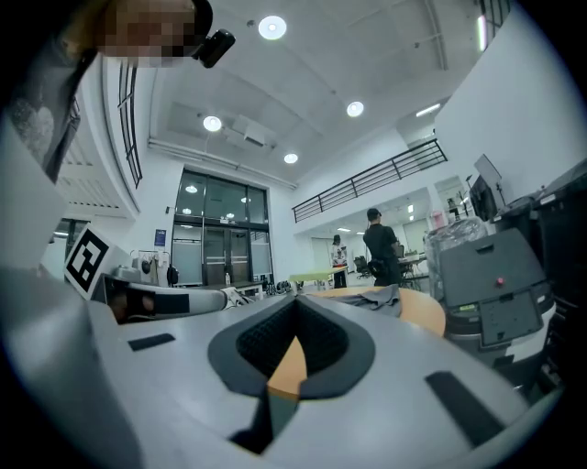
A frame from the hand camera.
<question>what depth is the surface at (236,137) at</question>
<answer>approx. 12.9 ft</answer>
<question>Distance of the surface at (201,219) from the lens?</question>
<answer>approx. 13.3 ft</answer>
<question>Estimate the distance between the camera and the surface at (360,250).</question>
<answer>approx. 25.1 ft</answer>
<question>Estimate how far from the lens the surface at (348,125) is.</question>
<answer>approx. 14.0 ft</answer>
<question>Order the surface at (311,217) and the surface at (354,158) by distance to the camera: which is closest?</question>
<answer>the surface at (354,158)</answer>
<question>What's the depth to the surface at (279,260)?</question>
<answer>approx. 18.0 ft</answer>
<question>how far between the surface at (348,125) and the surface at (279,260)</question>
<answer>approx. 19.4 ft</answer>
